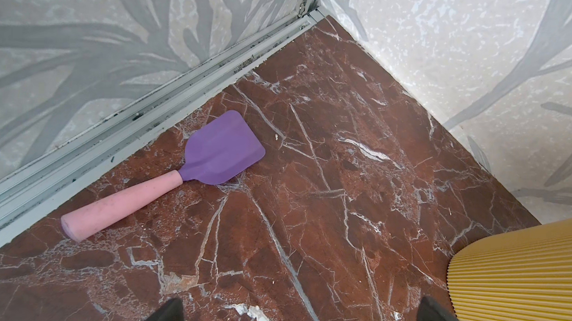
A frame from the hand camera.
With zero at the image's left edge, would a horizontal ruler reading at the pink handle seen at (88, 219) exceed one at the purple spatula seen at (222, 148)?
no

In image terms, which way, left or right, should the gripper shift to go from the pink handle seen at (88, 219) over to the purple spatula seen at (222, 148)?
right

Suppose the gripper picks items starting from the bottom of the frame and working up. Which of the purple spatula seen at (222, 148) or the pink handle seen at (88, 219) does it pick second?
the purple spatula

